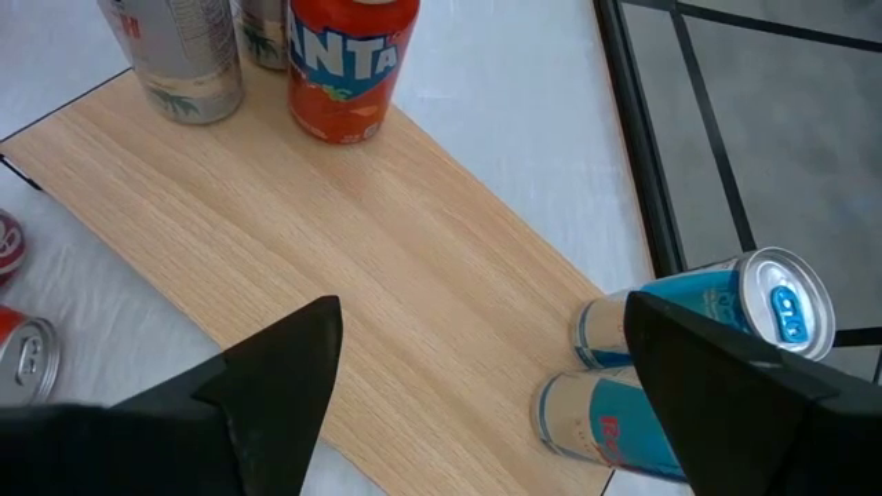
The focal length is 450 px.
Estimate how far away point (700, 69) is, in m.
1.861
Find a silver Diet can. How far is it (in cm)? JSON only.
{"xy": [758, 291], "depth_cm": 19.8}
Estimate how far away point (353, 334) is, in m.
0.278
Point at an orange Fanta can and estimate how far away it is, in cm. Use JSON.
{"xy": [347, 33], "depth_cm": 21.0}
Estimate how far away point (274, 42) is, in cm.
28.3
